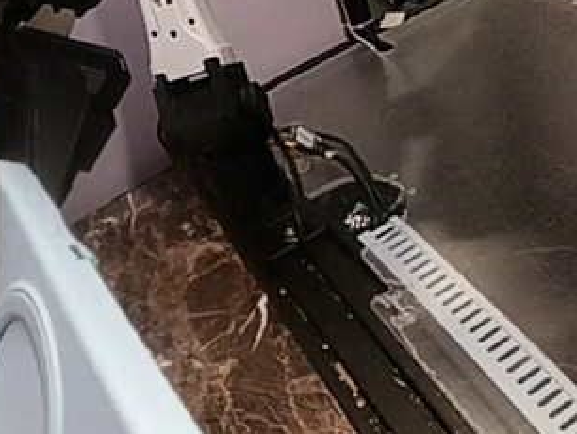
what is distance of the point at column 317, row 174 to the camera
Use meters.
It's about 0.620 meters away.

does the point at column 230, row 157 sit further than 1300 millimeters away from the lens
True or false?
false

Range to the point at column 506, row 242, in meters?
The camera is 0.478 meters from the point at column 506, row 242.

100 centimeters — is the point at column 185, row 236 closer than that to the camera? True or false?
true

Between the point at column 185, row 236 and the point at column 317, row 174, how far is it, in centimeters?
Approximately 14.0 centimeters.

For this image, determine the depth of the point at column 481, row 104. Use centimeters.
Depth: 62.6 centimeters.

